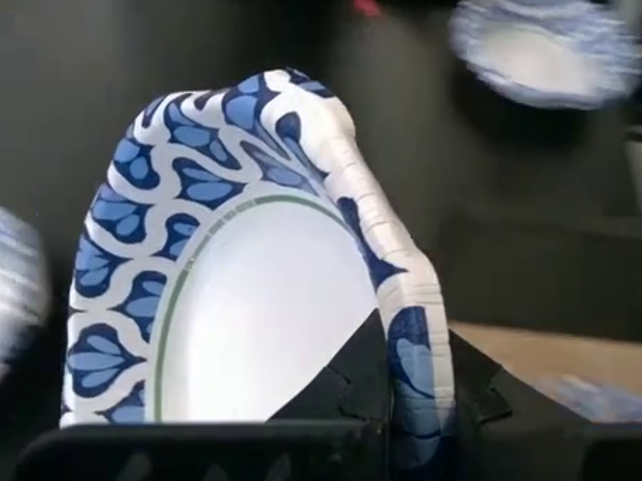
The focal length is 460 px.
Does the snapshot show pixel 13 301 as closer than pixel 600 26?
Yes

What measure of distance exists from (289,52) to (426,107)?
0.530 ft

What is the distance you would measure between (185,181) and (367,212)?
10.6 centimetres

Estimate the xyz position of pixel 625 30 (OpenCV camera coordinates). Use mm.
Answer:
(318, -220, 452)

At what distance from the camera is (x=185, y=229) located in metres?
0.186

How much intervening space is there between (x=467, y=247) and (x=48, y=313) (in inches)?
13.07

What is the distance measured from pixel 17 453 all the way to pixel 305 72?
40.5 centimetres

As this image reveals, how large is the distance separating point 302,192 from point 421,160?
0.298 metres

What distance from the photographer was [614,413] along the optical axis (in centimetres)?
22.8

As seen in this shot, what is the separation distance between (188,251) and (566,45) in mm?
499

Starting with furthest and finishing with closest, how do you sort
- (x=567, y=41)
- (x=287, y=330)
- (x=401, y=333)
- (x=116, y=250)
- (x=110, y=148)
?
1. (x=567, y=41)
2. (x=110, y=148)
3. (x=116, y=250)
4. (x=287, y=330)
5. (x=401, y=333)

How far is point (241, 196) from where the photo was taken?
169 mm

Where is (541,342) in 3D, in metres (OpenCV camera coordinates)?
(0.146, 0.067, 0.290)

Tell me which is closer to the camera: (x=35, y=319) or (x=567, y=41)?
(x=35, y=319)

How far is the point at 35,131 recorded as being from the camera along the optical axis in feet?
1.461

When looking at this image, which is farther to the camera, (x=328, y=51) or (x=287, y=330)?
(x=328, y=51)

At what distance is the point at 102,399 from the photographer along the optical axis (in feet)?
0.611

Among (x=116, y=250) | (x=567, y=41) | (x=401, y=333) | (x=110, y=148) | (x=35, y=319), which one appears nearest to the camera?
(x=401, y=333)

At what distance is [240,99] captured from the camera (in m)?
0.117

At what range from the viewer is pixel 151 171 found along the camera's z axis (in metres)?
0.169

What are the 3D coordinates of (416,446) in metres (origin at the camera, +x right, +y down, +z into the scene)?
(0.015, 0.033, 0.072)

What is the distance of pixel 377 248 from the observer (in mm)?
81

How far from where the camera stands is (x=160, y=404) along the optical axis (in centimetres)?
19.1
